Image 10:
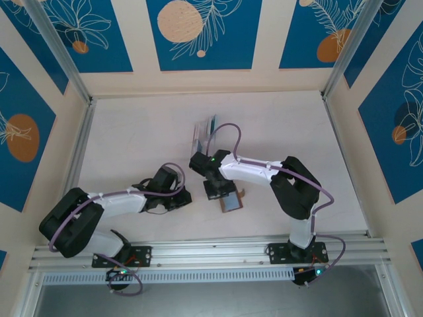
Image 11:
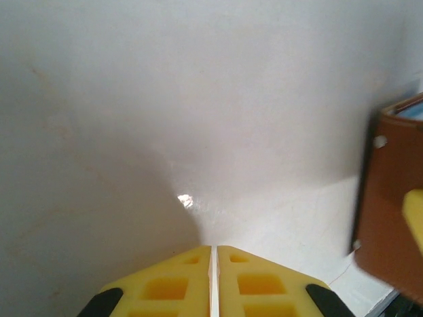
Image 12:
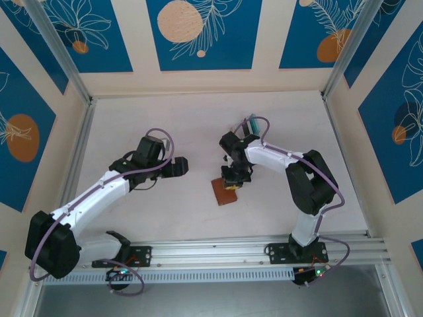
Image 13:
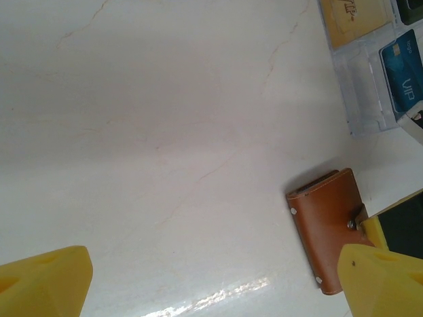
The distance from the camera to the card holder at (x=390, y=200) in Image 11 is 149 millimeters.
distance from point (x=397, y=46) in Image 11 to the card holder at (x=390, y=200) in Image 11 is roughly 87 millimeters
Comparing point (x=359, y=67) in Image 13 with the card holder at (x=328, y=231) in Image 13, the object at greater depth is point (x=359, y=67) in Image 13.
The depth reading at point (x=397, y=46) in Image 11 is 152 millimeters.
